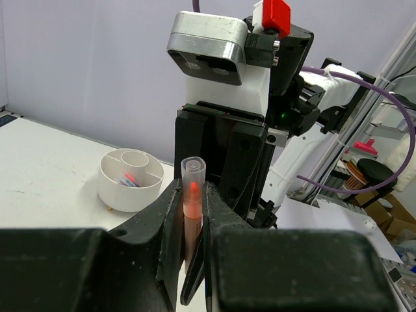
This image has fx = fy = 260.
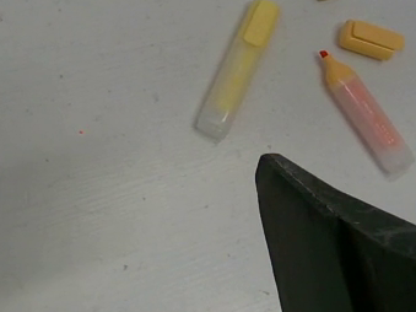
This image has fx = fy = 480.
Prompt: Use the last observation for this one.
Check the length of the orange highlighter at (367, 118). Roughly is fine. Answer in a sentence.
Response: The physical length of the orange highlighter at (367, 118) comes to roughly 11 cm.

